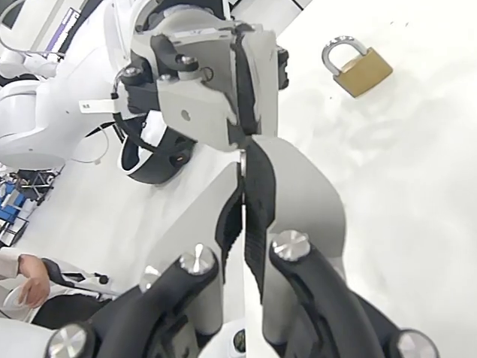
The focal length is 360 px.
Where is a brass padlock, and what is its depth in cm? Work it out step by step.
Pixel: (363, 72)
Edges: (337, 81), (369, 48)
Apparent size = √((369 - 337)² + (81 - 48)²) = 46 px
Physical size ≈ 3.9 cm
Depth = focal length × physical size / apparent size = 360 × 3.9 / 46 = 30.5 cm
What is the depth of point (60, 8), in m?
5.14
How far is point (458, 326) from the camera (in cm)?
18.1
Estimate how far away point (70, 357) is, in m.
0.07
